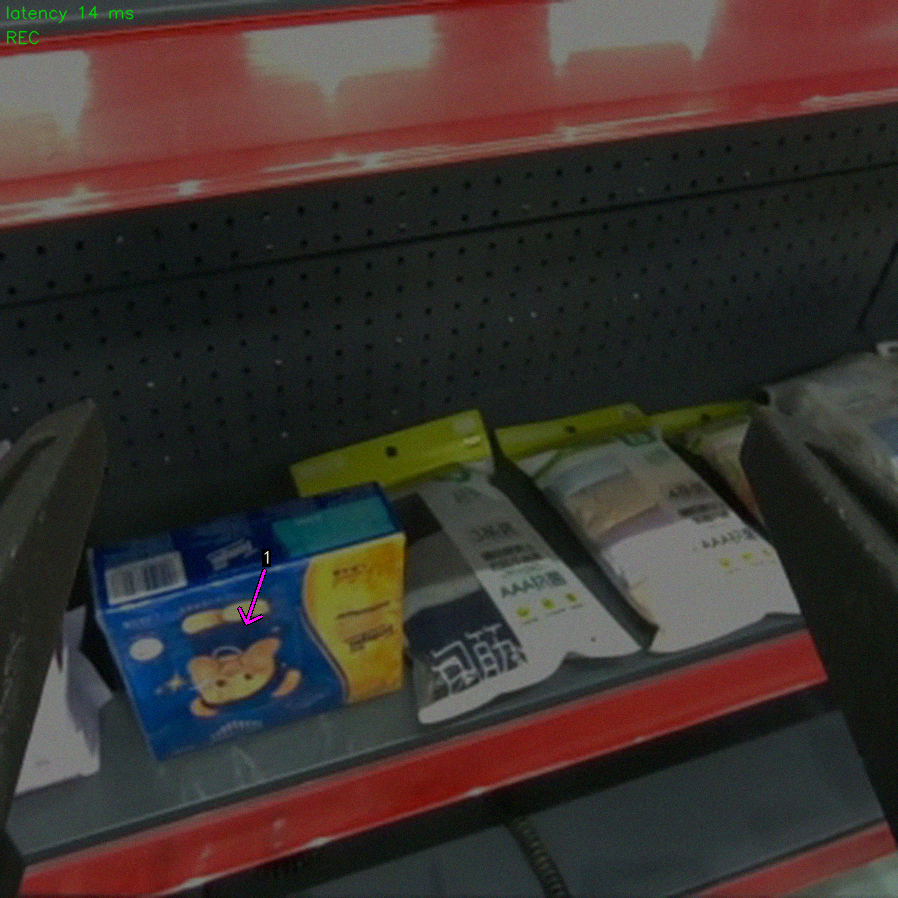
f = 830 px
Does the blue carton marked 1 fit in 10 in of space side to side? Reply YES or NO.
YES.
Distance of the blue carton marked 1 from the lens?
17.3 in.
